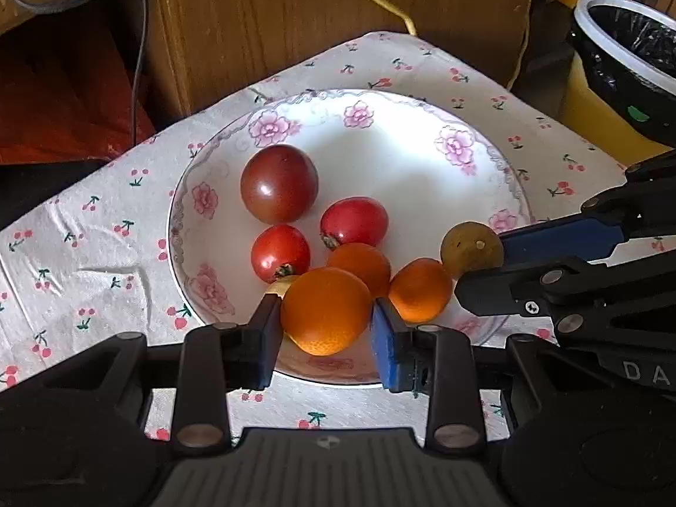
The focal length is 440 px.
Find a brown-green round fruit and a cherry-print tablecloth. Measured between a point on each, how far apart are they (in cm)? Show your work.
Brown-green round fruit: at (471, 249), depth ≈ 16.2 cm
Cherry-print tablecloth: at (49, 278), depth ≈ 21.0 cm
Difference in the image plane ≈ 21.4 cm
Depth difference = 21.0 − 16.2 = 4.8 cm
Total distance = √(difference in the image plane² + depth difference²) = √(21.4² + 4.8²) = 21.9 cm
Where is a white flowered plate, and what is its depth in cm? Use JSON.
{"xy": [386, 104], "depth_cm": 26.8}
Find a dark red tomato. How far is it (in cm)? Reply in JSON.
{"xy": [279, 183], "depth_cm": 21.6}
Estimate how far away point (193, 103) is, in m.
0.313
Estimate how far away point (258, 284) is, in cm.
21.1
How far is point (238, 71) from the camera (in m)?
0.318
